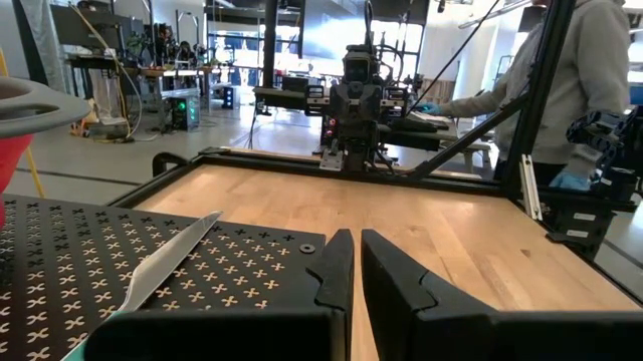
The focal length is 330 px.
Camera-to-surface at (131, 289) range? Answer: Roughly 14.4 centimeters.
What's the distance from my viewpoint to the surface at (61, 138)? Answer: It's 389.5 centimeters away.
Is the camera more than 5 centimeters away from the surface at (390, 321)? Answer: yes
Give me the difference in range between the surface at (347, 125) and the surface at (533, 238), the first being farther. Answer: The surface at (347, 125) is farther by 17.3 centimeters.
Depth reading at the surface at (68, 190)? Answer: The camera is 263.7 centimeters from the surface at (68, 190).
What's the depth to the surface at (206, 212)? Answer: It's 53.8 centimeters away.
